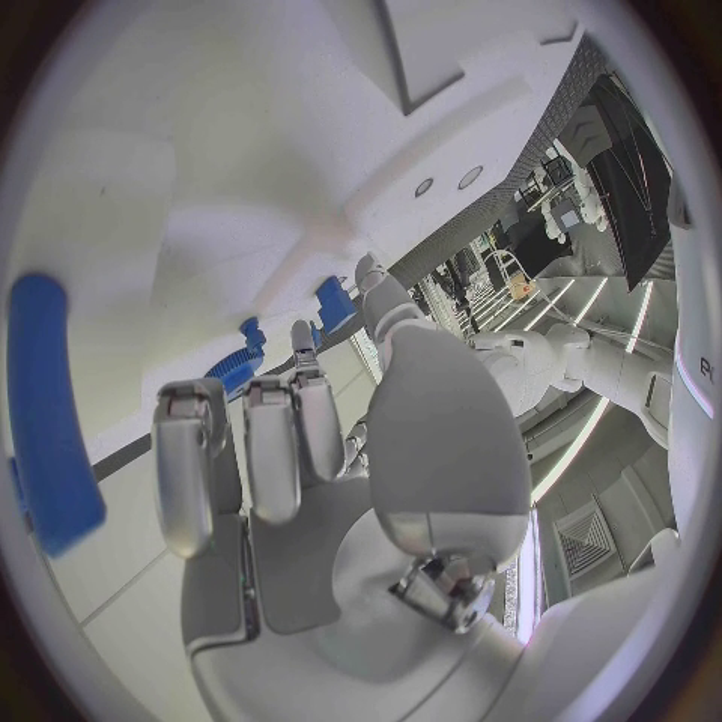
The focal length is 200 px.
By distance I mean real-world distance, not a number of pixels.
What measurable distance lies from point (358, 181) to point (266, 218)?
0.136 ft

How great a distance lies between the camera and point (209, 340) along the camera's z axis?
0.109 meters

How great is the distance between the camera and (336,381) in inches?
53.66

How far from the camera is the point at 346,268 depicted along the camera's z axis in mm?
151

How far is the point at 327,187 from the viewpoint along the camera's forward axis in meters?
0.070

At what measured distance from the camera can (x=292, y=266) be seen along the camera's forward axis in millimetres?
107

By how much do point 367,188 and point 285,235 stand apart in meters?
0.043

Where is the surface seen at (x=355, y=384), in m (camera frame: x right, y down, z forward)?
(0.007, 0.131, 1.425)

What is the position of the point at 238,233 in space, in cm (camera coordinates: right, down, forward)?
(-4.2, -3.7, 6.2)

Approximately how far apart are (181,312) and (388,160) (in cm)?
10.5

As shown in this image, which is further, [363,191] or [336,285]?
[336,285]

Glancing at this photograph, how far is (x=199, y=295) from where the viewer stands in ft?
0.232

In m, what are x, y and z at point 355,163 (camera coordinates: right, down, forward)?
(0.000, -0.062, 0.065)

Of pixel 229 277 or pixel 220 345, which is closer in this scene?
pixel 229 277

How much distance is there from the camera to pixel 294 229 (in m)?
0.080

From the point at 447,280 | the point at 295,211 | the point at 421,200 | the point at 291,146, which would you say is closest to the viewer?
the point at 291,146

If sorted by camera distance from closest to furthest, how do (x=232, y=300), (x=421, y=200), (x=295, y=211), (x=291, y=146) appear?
1. (x=291, y=146)
2. (x=295, y=211)
3. (x=232, y=300)
4. (x=421, y=200)

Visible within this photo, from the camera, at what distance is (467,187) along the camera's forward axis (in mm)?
125

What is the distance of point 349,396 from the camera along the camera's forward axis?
138.6 cm

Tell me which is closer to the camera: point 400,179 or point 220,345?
point 400,179

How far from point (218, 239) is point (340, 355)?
4.505 feet

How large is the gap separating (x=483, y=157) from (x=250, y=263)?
0.489 ft
